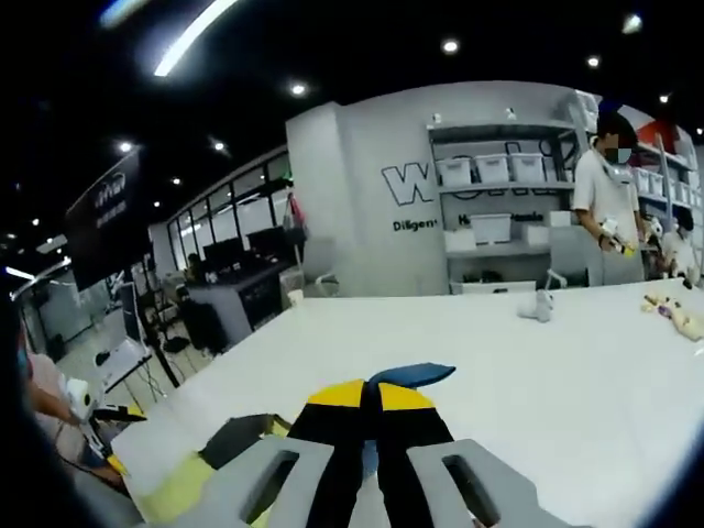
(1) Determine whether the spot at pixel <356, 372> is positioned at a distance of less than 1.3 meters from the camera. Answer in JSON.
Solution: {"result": true}
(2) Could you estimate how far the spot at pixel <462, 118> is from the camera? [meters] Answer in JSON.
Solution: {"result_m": 1.957}
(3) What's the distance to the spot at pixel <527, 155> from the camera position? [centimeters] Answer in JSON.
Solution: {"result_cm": 138.7}
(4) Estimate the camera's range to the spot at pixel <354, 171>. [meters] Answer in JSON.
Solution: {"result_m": 2.554}
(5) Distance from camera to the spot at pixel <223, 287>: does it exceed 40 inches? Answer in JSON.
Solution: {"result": true}
